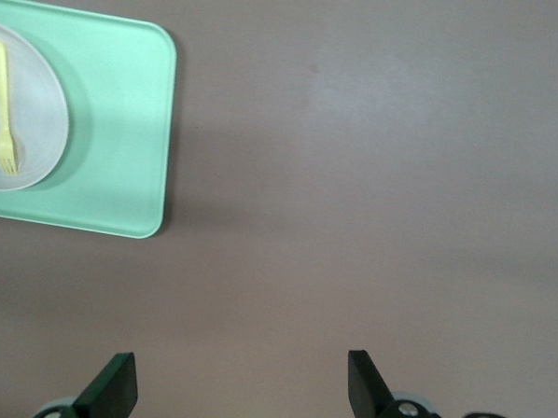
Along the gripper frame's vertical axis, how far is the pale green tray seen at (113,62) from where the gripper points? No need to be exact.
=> You need 22 centimeters up.
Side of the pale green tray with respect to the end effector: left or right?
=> Left, that's it.
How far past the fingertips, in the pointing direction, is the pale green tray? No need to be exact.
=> Close to 29 centimeters.
